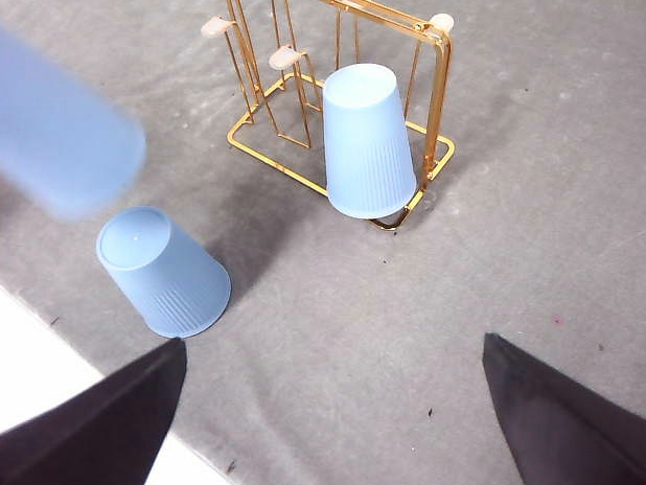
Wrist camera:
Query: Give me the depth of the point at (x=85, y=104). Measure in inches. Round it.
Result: About 10 inches.
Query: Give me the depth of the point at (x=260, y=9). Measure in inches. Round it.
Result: About 26 inches.
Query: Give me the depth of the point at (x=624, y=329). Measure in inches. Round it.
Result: About 15 inches.
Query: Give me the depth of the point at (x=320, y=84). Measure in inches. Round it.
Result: About 22 inches.
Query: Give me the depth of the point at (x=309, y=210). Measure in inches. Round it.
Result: About 19 inches.
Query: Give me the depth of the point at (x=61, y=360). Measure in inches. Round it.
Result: About 17 inches.
